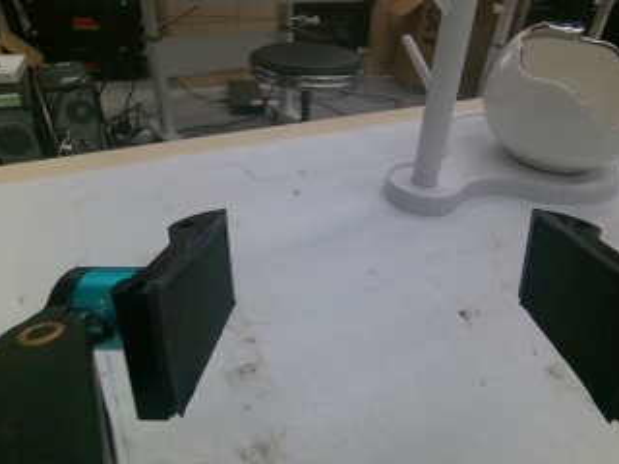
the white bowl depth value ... 28.0 cm.
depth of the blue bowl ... No blue bowl in view.
